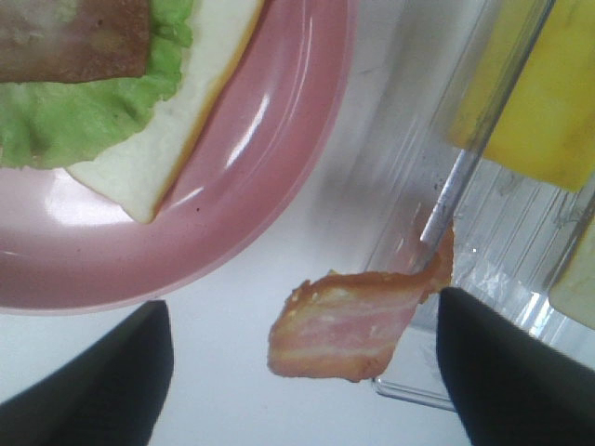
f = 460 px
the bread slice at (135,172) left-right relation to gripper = left
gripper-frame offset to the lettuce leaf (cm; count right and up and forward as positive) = (-8.0, 4.1, 5.8)
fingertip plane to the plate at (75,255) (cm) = 7.0
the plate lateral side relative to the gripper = left
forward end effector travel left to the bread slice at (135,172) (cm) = 6.3
